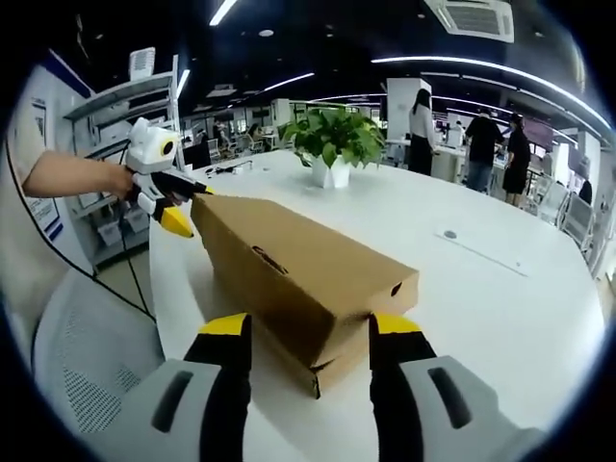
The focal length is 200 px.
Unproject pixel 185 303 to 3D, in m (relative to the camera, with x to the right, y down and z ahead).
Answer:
(-0.203, 0.126, 0.274)

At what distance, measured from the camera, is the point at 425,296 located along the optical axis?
26.9 centimetres

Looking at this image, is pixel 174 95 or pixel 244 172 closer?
pixel 244 172

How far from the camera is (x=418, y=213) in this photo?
1.735 feet

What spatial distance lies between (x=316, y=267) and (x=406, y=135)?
551.2 centimetres

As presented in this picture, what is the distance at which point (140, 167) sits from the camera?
20.4 centimetres

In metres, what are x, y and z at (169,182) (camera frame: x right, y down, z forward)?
(-0.226, -0.074, 0.271)

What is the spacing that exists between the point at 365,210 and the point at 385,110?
18.799 feet

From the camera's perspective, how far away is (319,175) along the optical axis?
0.733m

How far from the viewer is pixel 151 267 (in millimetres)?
353

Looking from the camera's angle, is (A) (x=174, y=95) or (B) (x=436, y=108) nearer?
(A) (x=174, y=95)

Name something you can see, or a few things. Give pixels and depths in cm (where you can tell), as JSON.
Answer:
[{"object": "grey mesh chair", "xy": [76, 366]}, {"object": "white table", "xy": [500, 289]}, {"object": "shoe box", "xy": [308, 283], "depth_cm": 12.1}]

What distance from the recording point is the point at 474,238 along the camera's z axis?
0.393 meters

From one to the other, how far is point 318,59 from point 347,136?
14.928 feet

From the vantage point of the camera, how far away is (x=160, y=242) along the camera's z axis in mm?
449

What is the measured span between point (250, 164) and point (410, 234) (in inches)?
36.74

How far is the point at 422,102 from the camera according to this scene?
1964 mm

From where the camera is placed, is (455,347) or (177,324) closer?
(455,347)
